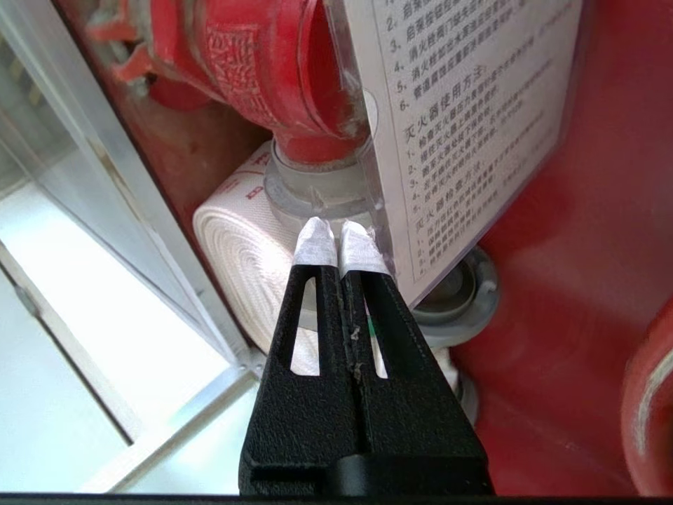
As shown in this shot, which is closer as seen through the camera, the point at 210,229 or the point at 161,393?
the point at 210,229

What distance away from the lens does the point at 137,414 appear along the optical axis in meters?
0.615

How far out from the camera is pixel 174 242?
408 mm

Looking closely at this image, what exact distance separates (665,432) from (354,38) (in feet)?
0.689

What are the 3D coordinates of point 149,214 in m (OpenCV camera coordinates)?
(-0.161, -0.032, 0.378)

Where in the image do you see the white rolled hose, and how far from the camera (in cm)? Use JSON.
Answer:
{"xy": [239, 260], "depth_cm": 39.8}

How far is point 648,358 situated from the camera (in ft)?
0.587

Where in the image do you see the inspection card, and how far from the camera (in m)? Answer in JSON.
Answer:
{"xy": [462, 119], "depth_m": 0.156}

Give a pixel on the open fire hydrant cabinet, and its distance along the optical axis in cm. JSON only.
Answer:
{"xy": [602, 231], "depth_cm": 29.7}

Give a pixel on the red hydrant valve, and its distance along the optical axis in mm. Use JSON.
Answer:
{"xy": [267, 64], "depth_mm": 198}

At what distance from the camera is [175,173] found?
397 millimetres

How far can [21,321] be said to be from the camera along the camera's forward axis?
2.738ft

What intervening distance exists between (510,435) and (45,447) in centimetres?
65.1

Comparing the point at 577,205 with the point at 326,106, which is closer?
the point at 326,106

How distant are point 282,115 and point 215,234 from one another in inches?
7.92

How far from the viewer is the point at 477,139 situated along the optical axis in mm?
170

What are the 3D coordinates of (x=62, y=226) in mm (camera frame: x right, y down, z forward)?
(-608, -57, 951)

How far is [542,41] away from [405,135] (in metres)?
0.086

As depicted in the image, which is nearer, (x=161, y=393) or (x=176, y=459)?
(x=176, y=459)

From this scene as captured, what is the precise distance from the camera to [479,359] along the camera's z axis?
0.497 m

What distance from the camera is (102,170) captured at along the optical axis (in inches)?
14.70
